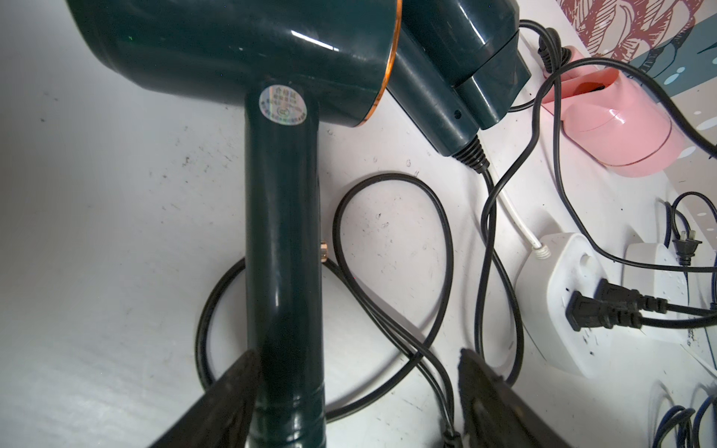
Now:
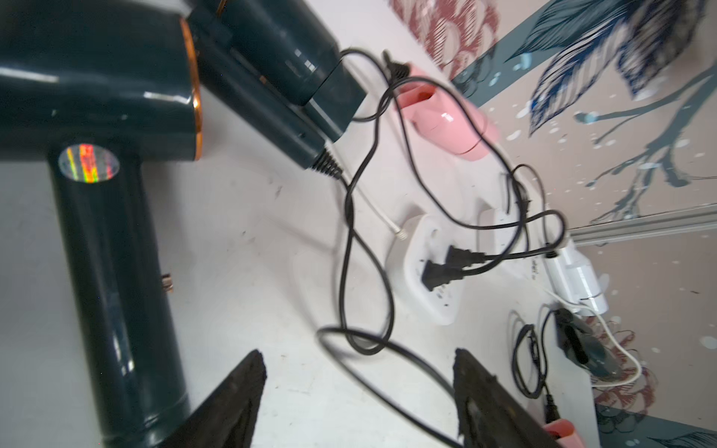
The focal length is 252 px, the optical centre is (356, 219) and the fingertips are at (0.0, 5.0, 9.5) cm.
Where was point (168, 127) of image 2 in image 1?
[357, 81]
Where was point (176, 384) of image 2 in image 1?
[319, 370]
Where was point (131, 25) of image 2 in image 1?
out of view
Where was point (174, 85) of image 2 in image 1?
[377, 37]
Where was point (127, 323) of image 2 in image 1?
[290, 284]
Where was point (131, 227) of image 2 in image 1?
[305, 181]
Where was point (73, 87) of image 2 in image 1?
[292, 22]
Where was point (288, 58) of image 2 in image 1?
[457, 25]
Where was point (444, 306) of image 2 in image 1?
[589, 354]
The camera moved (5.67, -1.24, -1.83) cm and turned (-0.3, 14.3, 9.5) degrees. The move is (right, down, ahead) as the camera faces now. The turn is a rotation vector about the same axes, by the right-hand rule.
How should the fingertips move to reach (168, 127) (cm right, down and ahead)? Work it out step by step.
Match in image 1: (357, 81)
Lens distortion: small
With the camera's turn undone = (357, 81) rotated by (0.3, -14.3, -9.5) degrees = (269, 80)
Parallax in x = 269 − 168 = 101 px
Pixels from centre = 269 − 356 = -87 px
Depth = (focal length × move right − pixels from centre × move ahead) ÷ parallax = (252 × 5.67 − (-87) × (-1.83)) ÷ 101 = (1428.84 − 159.21) ÷ 101 = 1269.63 ÷ 101 = 12.6 cm
Right of the camera ≈ -9.5 cm
Down from the camera ≈ -4.3 cm
From the fingertips = (right, down, depth) − fingertips = (-9.5, -4.3, 12.6) − (0.0, 5.0, 9.5) = (-9.5, -9.3, 3.1) cm
Is that point where the fingertips would close? no
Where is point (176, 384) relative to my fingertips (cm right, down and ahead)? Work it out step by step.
Match in image 1: (319, 370)
Lens distortion: small
With the camera's turn undone = (319, 370) rotated by (0.3, -14.3, -9.5) degrees = (279, 387)
Parallax in x = 279 − 176 = 103 px
Pixels from centre = 279 − 356 = -77 px
Depth = (focal length × move right − pixels from centre × move ahead) ÷ parallax = (252 × 5.67 − (-77) × (-1.83)) ÷ 103 = (1428.84 − 140.91) ÷ 103 = 1287.93 ÷ 103 = 12.5 cm
Right of the camera ≈ -9.0 cm
Down from the camera ≈ 7.7 cm
From the fingertips = (right, down, depth) − fingertips = (-9.0, 7.7, 12.5) − (0.0, 5.0, 9.5) = (-9.0, 2.7, 3.0) cm
Is that point where the fingertips would close? no
